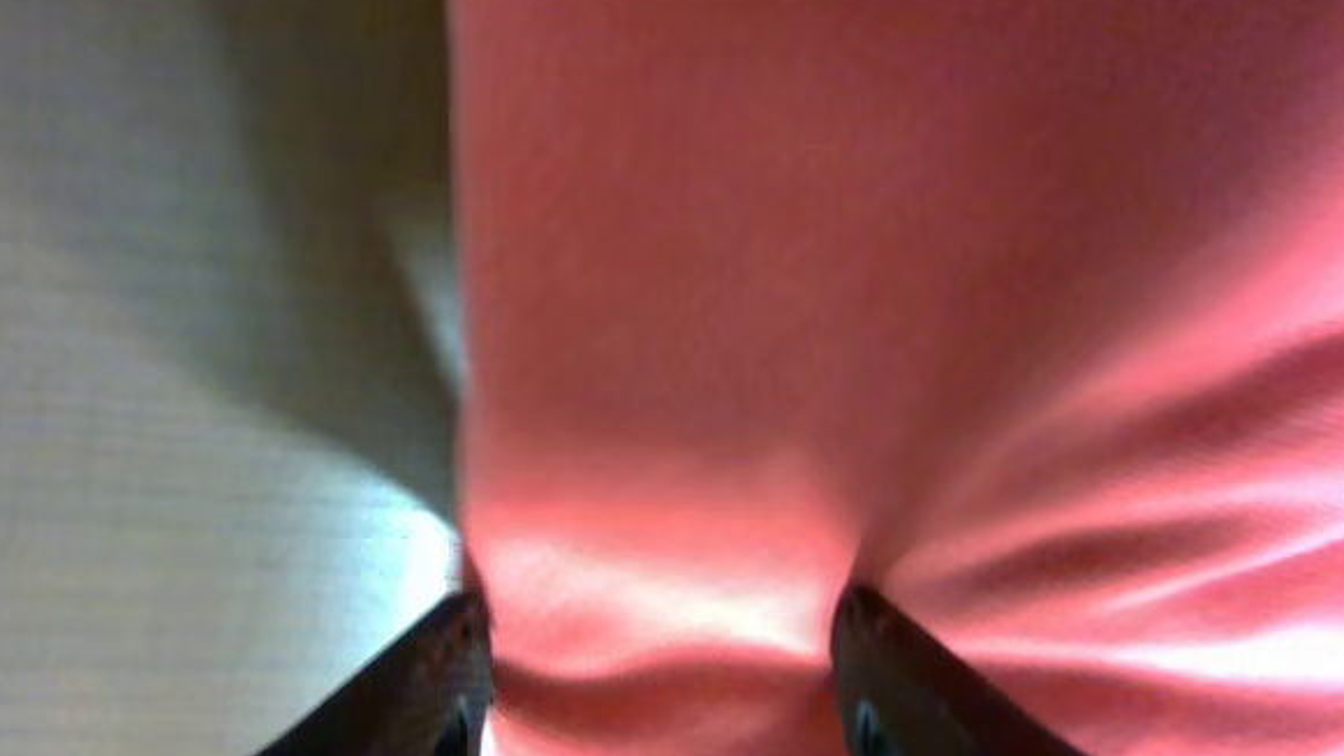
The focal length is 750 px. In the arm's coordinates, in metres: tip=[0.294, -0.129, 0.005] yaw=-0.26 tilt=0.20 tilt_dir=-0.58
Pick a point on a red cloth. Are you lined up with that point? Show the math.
Red cloth: at (926, 211)
Going straight down, the gripper lands at: (642, 573)
Offset right in the image ≈ 0.034 m
Offset up in the image ≈ 0.048 m
Image right, in the arm's axes = (cos(yaw), sin(yaw)) = (cos(-0.26), sin(-0.26)) = (0.966, -0.257)
Image up, in the arm's axes = (-sin(yaw), cos(yaw)) = (0.257, 0.966)
Move = offset right * image right + offset up * image up = 0.034 * (0.966, -0.257) + 0.048 * (0.257, 0.966) = (0.045, 0.038) m
Goal = tip + move = (0.294, -0.129) + (0.045, 0.038) = (0.339, -0.091) m
Length of the move = sqrt(0.045^2 + 0.038^2) = 0.059 m
Lined up (within 0.02 m)? 0.059 >= 0.02, so no
